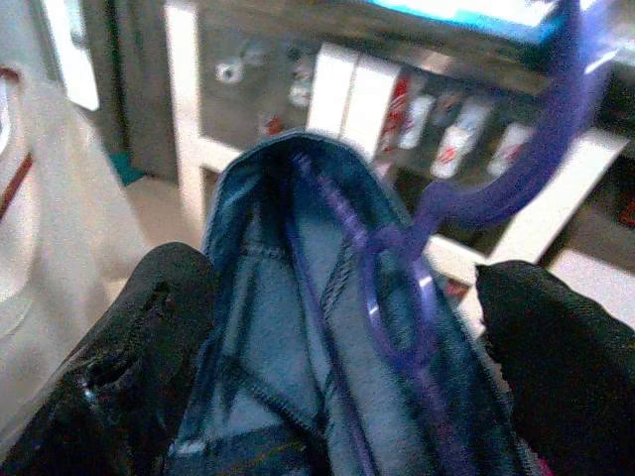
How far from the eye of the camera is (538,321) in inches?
3.18

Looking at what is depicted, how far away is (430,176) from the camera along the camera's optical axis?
70.9 cm

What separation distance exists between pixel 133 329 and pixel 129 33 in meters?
1.213

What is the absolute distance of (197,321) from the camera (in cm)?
8.8

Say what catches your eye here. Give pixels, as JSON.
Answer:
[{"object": "purple hanger", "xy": [397, 297]}]

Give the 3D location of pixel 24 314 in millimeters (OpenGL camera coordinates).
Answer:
(-240, -66, -323)

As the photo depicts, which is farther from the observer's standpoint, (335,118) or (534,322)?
(335,118)

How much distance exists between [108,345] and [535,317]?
0.262ft

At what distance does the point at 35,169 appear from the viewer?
0.326 m

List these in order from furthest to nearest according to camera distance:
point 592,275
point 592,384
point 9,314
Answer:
point 592,275
point 9,314
point 592,384

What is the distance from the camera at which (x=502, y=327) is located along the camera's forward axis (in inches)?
3.66

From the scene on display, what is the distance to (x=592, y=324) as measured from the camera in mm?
71

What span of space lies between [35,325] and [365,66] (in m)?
0.524

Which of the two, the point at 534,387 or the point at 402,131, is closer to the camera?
the point at 534,387

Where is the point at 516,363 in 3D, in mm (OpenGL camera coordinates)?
(43, -28, -87)

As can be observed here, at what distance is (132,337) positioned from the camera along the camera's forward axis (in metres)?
0.065

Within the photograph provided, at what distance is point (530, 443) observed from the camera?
0.081 metres
